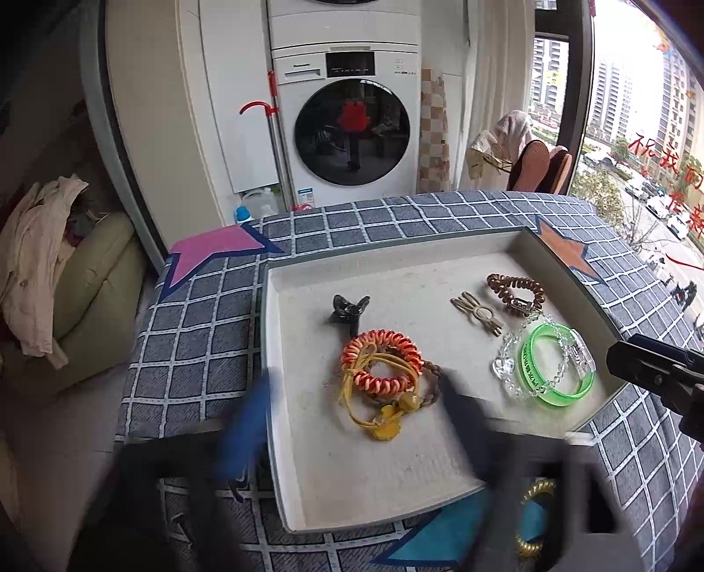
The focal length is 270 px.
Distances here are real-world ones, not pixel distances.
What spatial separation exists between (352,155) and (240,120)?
50.0cm

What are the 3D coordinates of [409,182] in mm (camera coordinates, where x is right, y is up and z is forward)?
(264, 573, 1212)

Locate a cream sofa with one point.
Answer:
(97, 286)

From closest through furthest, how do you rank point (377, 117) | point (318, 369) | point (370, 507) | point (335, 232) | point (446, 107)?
point (370, 507) → point (318, 369) → point (335, 232) → point (377, 117) → point (446, 107)

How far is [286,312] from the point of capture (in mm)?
237

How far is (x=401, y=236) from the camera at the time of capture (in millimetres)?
311

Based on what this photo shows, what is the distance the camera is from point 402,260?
0.26m

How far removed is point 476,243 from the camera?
0.875 feet

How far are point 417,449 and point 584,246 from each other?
387 mm

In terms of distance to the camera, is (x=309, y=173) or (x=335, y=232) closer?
(x=335, y=232)

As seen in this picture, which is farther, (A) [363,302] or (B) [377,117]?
(B) [377,117]

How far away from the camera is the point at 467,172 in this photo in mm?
909

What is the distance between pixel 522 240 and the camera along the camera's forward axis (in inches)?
10.62

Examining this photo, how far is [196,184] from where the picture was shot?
0.71 meters

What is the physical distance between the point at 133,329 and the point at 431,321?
0.98 m

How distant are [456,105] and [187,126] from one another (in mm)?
1218

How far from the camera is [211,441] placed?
0.07 m

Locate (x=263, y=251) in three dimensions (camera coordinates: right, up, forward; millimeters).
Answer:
(-109, 59, 306)
